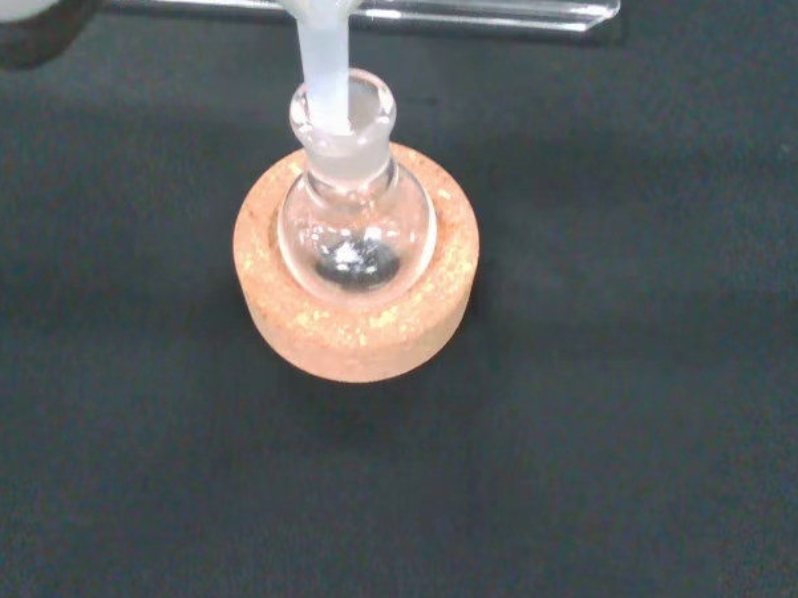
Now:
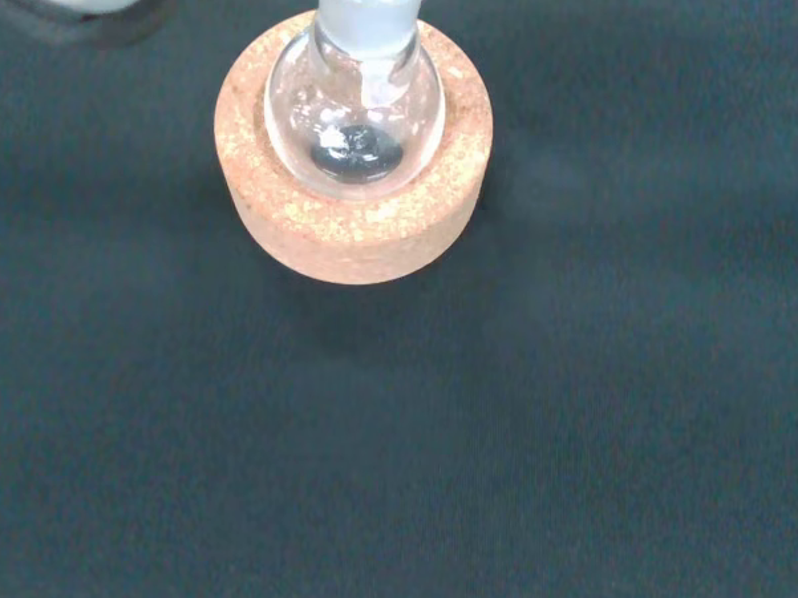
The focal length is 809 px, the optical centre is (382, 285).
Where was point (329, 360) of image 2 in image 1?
[338, 454]
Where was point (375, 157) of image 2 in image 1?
[375, 269]
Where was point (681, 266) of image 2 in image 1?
[654, 359]
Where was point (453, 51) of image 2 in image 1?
[441, 175]
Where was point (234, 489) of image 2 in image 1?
[253, 578]
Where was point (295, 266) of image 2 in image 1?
[306, 367]
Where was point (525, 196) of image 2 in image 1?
[510, 298]
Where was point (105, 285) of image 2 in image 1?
[133, 389]
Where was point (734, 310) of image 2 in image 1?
[704, 398]
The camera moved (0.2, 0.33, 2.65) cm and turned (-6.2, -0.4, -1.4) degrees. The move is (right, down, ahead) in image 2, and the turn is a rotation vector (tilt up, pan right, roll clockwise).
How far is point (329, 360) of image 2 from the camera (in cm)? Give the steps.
In image 1: (338, 454)
Lens distortion: small
Without the rotation = (338, 454) rotated by (6.2, 0.4, 1.4) degrees = (341, 363)
Shift in x = 341 - 329 = 12 px
Pixels from centre = 341 - 382 = -41 px
Depth = (focal length * move right - pixels from centre * move ahead) / shift = (809 * 0.2 - (-41) * 2.65) / 12 = (161.8 - (-108.65)) / 12 = 270.45 / 12 = 22.5 cm
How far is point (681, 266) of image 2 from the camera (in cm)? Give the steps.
In image 1: (654, 359)
Lens distortion: small
Without the rotation = (654, 359) rotated by (6.2, 0.4, 1.4) degrees = (658, 278)
Shift in x = 658 - 681 = -23 px
Pixels from centre = 658 - 382 = 276 px
Depth = (focal length * move right - pixels from centre * move ahead) / shift = (809 * 0.2 - 276 * 2.65) / (-23) = (161.8 - 731.4) / (-23) = -569.6 / (-23) = 24.8 cm
